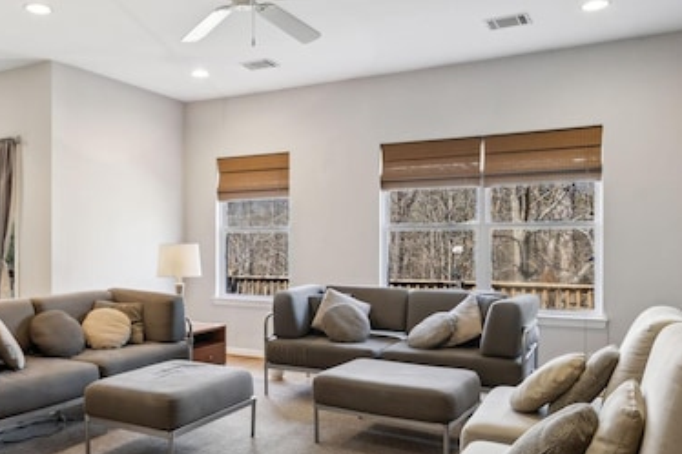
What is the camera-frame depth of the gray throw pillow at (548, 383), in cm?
300.2
